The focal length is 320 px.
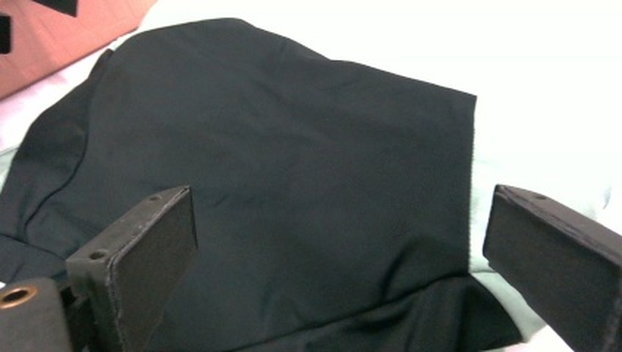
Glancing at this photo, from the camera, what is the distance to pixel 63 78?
0.321 metres

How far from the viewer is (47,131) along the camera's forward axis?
23.8 centimetres

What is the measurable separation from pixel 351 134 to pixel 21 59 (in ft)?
1.093

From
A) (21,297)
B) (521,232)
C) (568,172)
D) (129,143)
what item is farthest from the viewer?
(129,143)

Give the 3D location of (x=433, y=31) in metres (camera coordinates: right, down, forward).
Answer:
(0.113, -0.132, 0.291)

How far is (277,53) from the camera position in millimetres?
245

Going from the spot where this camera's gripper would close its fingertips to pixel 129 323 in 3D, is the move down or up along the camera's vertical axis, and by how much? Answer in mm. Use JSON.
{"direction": "down", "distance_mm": 23}

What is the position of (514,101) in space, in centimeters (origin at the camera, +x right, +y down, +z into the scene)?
(14.3, -5.2, 22.1)

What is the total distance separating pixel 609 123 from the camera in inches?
7.83

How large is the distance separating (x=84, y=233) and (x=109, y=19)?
27.4 cm

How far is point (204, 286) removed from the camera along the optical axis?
157 mm

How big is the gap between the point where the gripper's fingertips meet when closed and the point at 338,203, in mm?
54

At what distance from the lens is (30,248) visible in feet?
0.613

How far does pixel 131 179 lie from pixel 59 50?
9.00 inches

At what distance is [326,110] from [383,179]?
0.068 meters

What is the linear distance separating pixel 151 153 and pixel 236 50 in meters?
0.104

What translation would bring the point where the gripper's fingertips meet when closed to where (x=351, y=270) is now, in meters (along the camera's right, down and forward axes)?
(0.010, 0.037, 0.034)

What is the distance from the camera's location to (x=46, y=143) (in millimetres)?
234

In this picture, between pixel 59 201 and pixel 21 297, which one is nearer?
pixel 21 297

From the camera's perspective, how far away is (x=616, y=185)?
170mm

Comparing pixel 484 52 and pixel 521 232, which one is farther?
pixel 484 52

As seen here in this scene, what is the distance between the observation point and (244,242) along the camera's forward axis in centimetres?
16.8

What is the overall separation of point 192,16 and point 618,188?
41.6 cm

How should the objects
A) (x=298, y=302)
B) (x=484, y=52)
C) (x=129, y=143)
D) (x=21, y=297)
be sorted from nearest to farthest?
(x=21, y=297) < (x=298, y=302) < (x=129, y=143) < (x=484, y=52)

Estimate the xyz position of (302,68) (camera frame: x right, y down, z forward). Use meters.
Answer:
(-0.005, -0.078, 0.231)

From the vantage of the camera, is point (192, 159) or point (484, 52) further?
point (484, 52)

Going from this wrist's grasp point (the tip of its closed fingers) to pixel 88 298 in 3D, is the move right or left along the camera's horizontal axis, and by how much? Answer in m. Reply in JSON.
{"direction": "left", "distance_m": 0.050}
